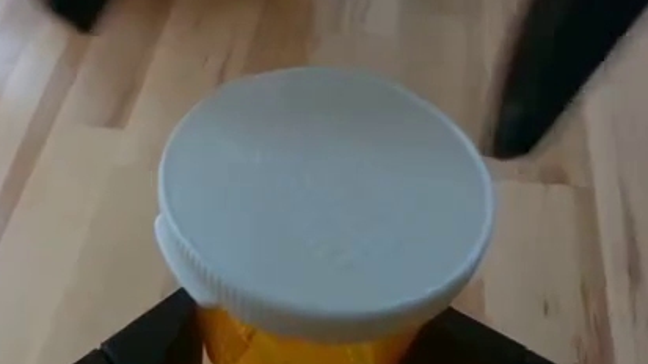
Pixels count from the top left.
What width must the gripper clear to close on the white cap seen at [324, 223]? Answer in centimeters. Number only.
4.2
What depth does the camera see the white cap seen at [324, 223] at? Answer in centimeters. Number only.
6.2
